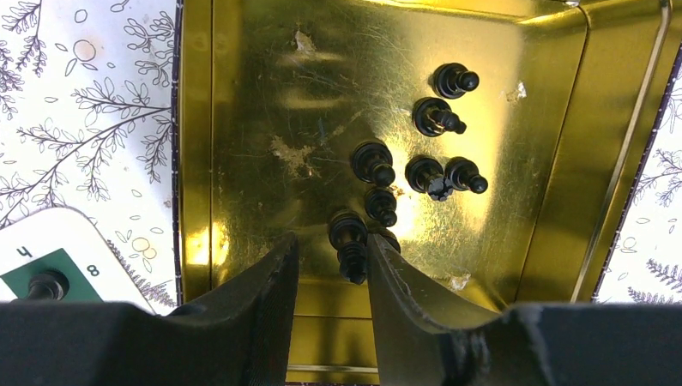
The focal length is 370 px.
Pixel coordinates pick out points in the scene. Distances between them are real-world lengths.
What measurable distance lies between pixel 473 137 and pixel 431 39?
50 millimetres

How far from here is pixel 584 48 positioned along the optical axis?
6.83 inches

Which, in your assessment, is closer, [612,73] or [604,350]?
[604,350]

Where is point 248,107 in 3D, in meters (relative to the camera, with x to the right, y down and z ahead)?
(-0.042, -0.039, 0.168)

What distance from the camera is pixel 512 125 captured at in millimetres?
181

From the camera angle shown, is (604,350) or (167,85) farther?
(167,85)

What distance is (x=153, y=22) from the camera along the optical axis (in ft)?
0.52

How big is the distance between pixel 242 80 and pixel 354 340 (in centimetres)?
13.8

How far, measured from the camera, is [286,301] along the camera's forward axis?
0.349ft

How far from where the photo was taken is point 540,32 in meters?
0.17

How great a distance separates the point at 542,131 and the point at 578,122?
0.051 feet

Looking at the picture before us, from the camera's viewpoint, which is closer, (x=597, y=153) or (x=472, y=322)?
(x=472, y=322)

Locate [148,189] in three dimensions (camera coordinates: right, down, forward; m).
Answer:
(-0.094, -0.001, 0.180)

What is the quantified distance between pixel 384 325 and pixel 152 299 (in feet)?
0.50

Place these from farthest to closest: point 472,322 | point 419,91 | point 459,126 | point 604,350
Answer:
point 419,91 → point 459,126 → point 472,322 → point 604,350

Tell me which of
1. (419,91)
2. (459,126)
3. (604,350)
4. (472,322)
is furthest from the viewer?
(419,91)

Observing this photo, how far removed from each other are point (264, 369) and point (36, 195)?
16.8cm

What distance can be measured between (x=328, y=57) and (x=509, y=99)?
0.289ft

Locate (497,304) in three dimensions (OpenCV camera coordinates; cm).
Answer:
(9.0, 6.3, 21.2)

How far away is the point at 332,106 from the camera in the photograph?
17.1cm

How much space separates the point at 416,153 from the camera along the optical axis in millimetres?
182

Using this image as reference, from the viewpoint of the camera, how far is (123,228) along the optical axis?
0.18 metres

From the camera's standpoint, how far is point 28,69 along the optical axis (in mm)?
160
